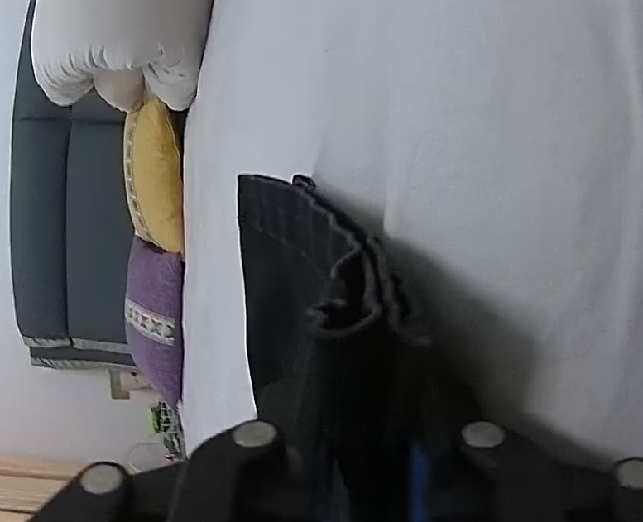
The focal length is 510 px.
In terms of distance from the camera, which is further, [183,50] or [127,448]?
[127,448]

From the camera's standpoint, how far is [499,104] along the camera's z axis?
0.431ft

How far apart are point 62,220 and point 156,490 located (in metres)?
2.18

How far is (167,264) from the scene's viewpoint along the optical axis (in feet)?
4.49

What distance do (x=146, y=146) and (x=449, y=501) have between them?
141.0cm

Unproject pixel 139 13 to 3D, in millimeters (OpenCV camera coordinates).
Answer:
(-356, -457, 834)

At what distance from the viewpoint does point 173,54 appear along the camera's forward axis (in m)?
0.91

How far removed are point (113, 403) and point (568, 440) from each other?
2513 millimetres

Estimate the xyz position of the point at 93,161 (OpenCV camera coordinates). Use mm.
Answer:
(-973, -395, 1961)

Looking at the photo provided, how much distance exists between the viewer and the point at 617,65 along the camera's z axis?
0.09 meters

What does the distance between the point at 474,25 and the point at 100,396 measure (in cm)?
250.8

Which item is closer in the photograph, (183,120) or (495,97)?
(495,97)

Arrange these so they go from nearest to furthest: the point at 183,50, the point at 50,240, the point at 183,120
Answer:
the point at 183,50
the point at 183,120
the point at 50,240

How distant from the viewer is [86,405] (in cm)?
223.8

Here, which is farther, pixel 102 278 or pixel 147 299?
pixel 102 278

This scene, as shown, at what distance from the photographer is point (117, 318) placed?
2.12 m

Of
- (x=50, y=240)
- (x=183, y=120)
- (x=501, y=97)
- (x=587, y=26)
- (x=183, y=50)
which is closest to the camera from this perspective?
(x=587, y=26)

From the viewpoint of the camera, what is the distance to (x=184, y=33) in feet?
2.93

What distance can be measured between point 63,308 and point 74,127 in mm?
778

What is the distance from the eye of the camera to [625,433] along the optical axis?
0.291 feet

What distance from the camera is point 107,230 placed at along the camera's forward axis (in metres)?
2.03

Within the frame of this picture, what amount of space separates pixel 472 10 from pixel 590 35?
0.05m

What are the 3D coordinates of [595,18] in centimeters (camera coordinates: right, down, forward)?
(6.3, -5.5, 9.5)
